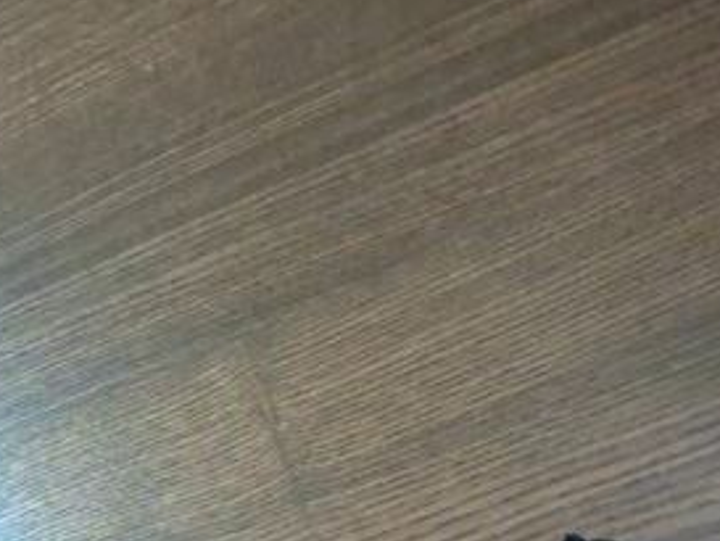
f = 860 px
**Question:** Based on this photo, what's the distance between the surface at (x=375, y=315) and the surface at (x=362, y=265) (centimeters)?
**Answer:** Around 1.7 cm.

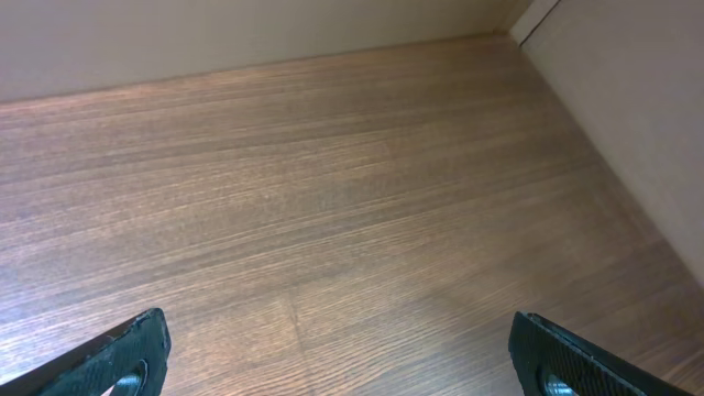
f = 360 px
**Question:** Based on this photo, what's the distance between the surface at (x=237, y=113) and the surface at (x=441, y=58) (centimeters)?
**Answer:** Around 32.2 cm.

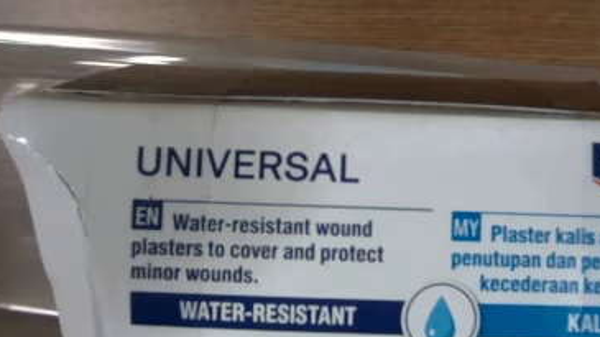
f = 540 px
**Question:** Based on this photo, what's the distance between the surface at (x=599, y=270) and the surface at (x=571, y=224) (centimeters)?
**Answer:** Around 0.6 cm.

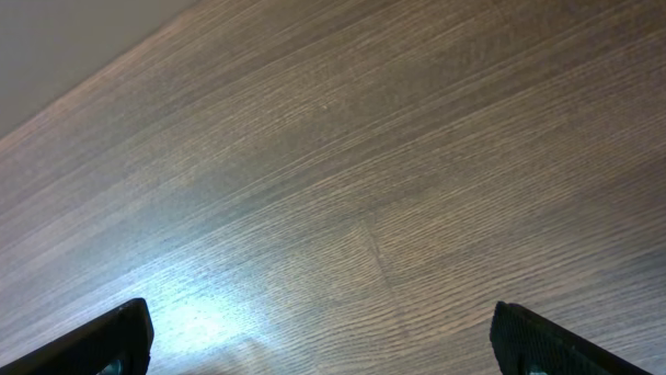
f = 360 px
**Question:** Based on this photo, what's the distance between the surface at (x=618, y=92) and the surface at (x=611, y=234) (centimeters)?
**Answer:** Around 10.1 cm.

